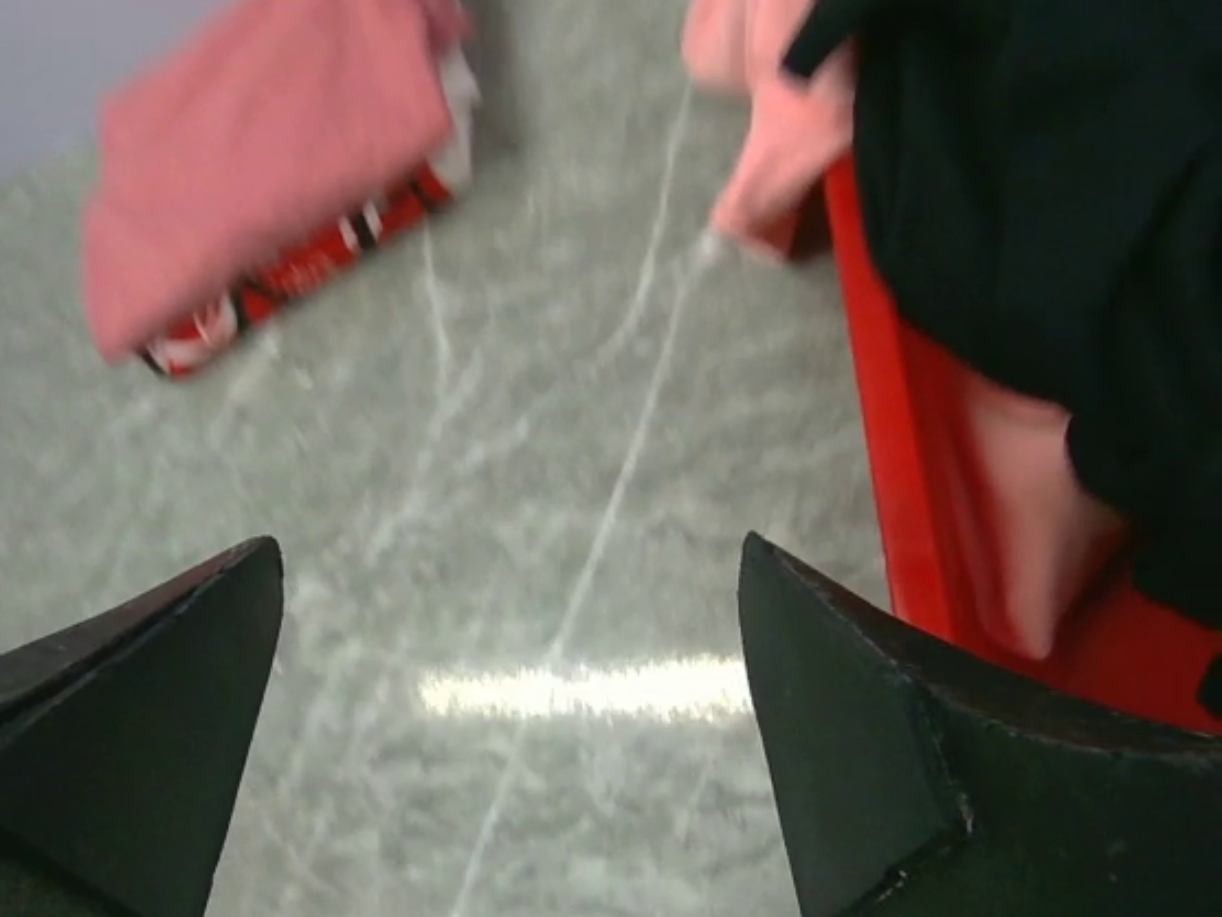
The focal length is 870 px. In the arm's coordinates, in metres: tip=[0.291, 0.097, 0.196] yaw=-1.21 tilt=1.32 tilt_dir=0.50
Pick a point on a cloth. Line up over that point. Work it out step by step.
Cloth: at (306, 97)
Spot straight below the gripper: (791, 698)
Gap right in the picture ≈ -0.207 m
Gap up in the picture ≈ 0.319 m
Picture right, in the arm's axes = (cos(yaw), sin(yaw)) = (cos(-1.21), sin(-1.21)) = (0.353, -0.936)
Picture up, in the arm's axes = (-sin(yaw), cos(yaw)) = (0.936, 0.353)
Move = gap right · picture right + gap up · picture up = -0.207 · (0.353, -0.936) + 0.319 · (0.936, 0.353) = (0.226, 0.306) m
Goal = tip + move = (0.291, 0.097) + (0.226, 0.306) = (0.517, 0.403) m
Distance to move = √(0.226² + 0.306²) = 0.380 m
Lined up before moving (within 0.02 m)? 0.380 ≥ 0.02, so no
